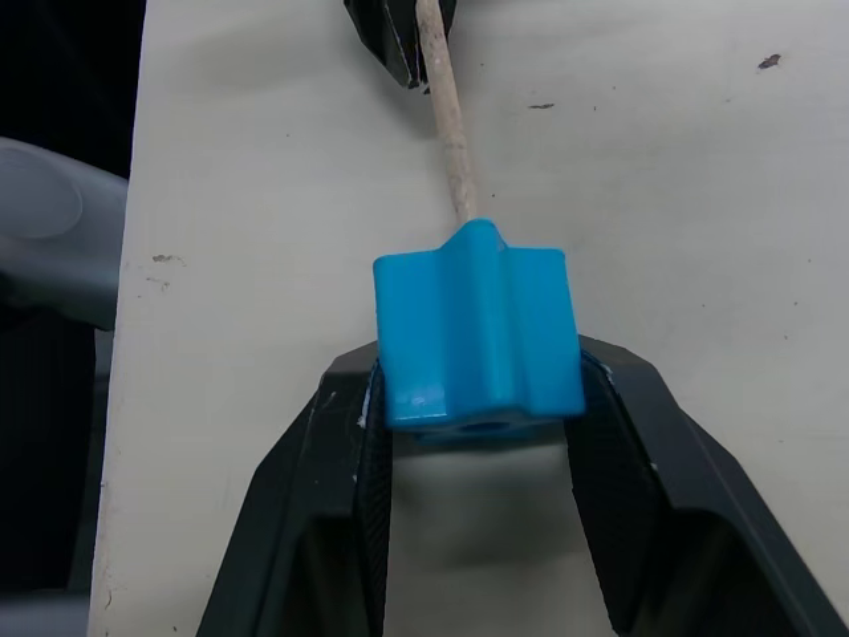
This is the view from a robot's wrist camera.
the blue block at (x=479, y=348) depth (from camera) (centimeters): 7
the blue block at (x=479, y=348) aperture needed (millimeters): 31
